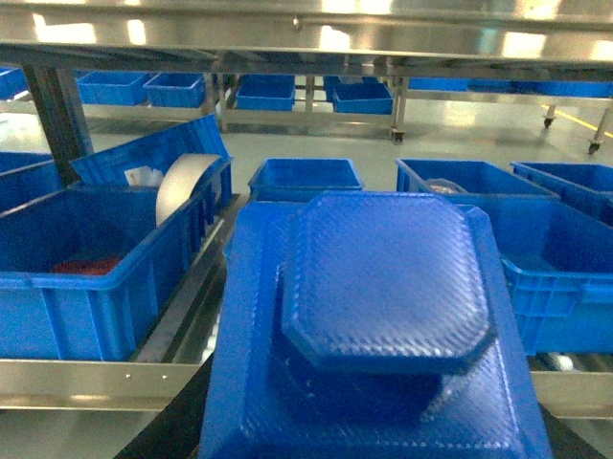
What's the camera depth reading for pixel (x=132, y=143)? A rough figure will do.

Looking through the camera, pixel (x=132, y=143) is about 97 centimeters away.

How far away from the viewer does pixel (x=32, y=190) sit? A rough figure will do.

In this image, the depth of pixel (x=32, y=190) is roughly 109 centimeters.

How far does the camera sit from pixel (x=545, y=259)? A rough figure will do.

In camera coordinates, pixel (x=545, y=259) has a depth of 102 centimeters.

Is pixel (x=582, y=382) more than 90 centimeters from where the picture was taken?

Nope.

